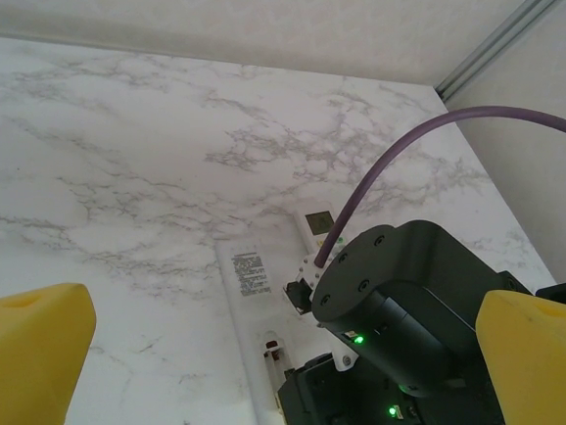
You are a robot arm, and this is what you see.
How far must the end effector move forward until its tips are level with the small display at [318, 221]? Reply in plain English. Depth-wise, along the approach, the small display at [318, 221] lies in front of the fingers by 0.311 meters.
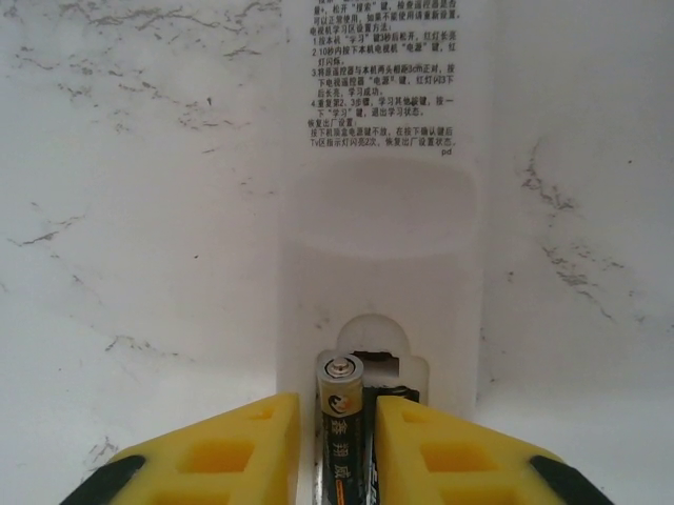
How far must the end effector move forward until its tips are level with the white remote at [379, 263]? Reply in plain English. Depth-wise, along the approach, the white remote at [379, 263] lies in front of the fingers by 0.013 meters.
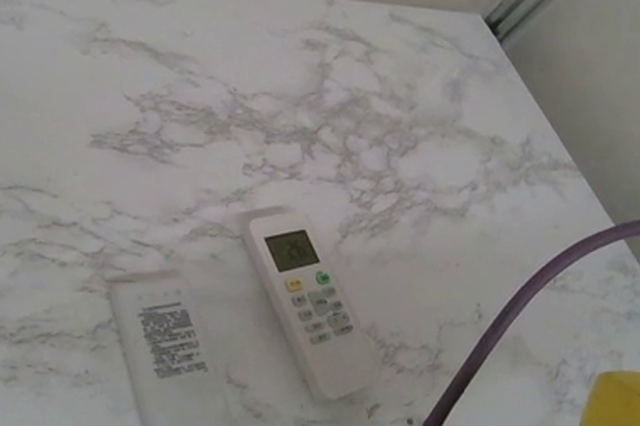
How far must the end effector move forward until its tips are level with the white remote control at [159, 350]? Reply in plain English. Depth-wise, along the approach, the white remote control at [159, 350] lies in front of the fingers by 0.213 meters.
